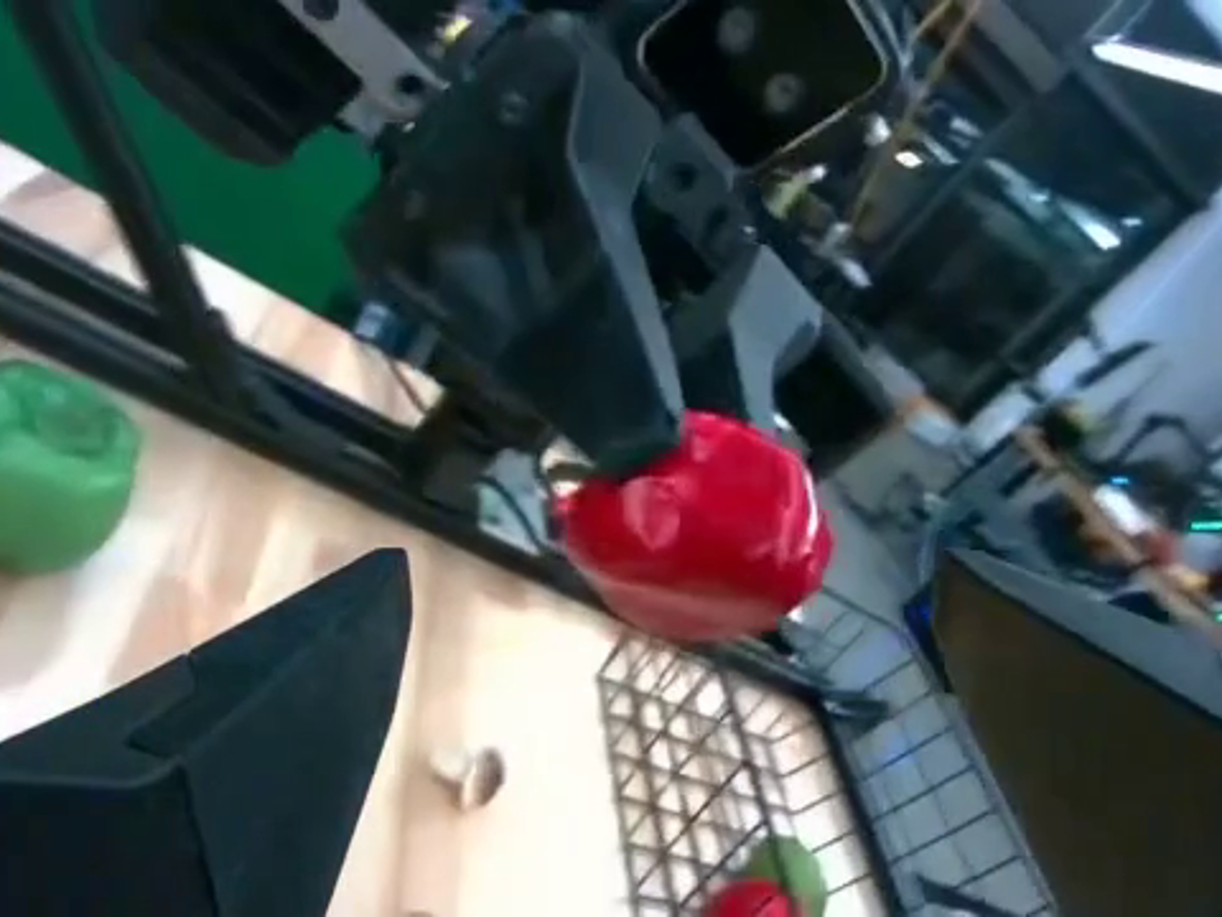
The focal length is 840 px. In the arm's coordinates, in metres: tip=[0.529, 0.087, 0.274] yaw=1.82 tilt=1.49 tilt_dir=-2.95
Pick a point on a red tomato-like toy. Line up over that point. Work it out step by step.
Red tomato-like toy: at (701, 538)
Where the gripper would land: (695, 594)
Offset right in the picture ≈ -0.006 m
Offset up in the picture ≈ -0.002 m
Picture right, in the arm's axes = (cos(yaw), sin(yaw)) = (cos(1.82), sin(1.82)) = (-0.247, 0.969)
Picture up, in the arm's axes = (-sin(yaw), cos(yaw)) = (-0.969, -0.247)
Move = offset right × picture right + offset up × picture up = -0.006 × (-0.247, 0.969) + (-0.002) × (-0.969, -0.247) = (0.003, -0.005) m
Goal = tip + move = (0.529, 0.087) + (0.003, -0.005) = (0.532, 0.082) m
Distance to move = √(0.003² + (-0.005)²) = 0.006 m
Lined up before moving (within 0.02 m)? 0.006 < 0.02, so yes
